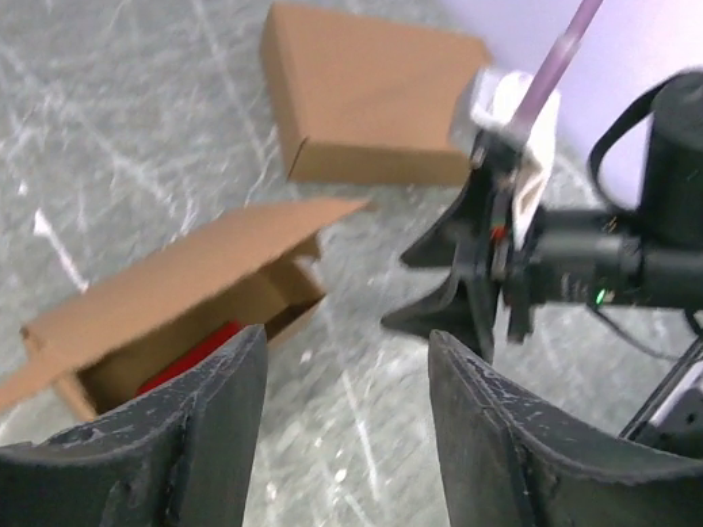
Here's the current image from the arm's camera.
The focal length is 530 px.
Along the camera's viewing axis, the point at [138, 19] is 54.8 centimeters out.
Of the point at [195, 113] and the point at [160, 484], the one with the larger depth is the point at [195, 113].
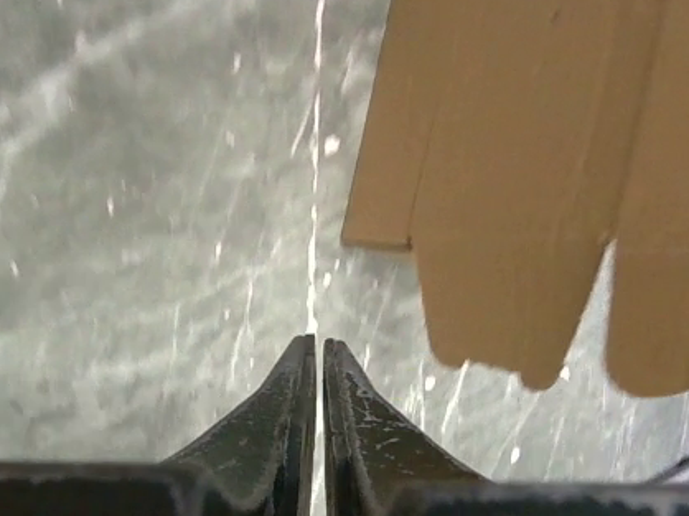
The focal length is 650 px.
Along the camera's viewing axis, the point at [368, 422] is 9.3 centimeters out.
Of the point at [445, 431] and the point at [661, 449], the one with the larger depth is the point at [661, 449].
